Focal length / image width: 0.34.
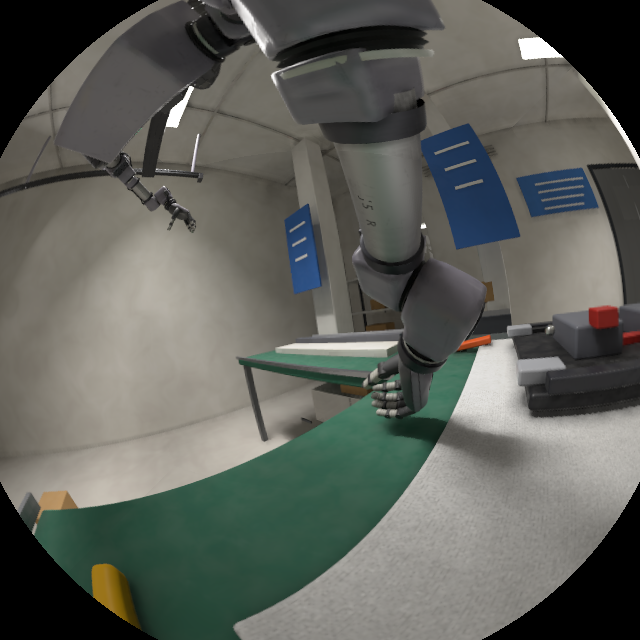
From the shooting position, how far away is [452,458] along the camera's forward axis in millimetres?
190

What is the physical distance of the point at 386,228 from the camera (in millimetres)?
125

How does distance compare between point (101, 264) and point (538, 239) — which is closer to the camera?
point (101, 264)

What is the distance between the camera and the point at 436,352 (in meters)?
0.194

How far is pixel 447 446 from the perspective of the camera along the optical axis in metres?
0.217

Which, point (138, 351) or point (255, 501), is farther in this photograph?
point (138, 351)

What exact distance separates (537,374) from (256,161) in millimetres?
3543

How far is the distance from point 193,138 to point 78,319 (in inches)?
95.94

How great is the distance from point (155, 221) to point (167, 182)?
0.616m

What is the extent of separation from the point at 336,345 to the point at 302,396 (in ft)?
5.295

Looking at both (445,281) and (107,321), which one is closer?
(445,281)

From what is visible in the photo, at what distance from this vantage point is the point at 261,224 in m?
2.895

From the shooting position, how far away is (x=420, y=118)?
0.058 metres

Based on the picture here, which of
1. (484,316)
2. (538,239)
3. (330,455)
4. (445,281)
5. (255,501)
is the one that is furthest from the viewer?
(538,239)

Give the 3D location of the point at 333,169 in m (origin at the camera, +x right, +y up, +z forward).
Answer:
(0.225, 2.508, 2.994)

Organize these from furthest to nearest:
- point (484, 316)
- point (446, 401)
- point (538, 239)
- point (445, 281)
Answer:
point (538, 239) → point (484, 316) → point (446, 401) → point (445, 281)

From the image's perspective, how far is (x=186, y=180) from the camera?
2.082m

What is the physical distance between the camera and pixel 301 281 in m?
2.105

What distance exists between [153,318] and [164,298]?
256 mm

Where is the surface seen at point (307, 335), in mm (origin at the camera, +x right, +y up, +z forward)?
(-193, -239, 3323)

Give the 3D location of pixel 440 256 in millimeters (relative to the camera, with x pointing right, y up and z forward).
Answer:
(1785, 941, 2765)

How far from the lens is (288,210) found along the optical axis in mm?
3262

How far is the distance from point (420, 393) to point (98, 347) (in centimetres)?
265.9
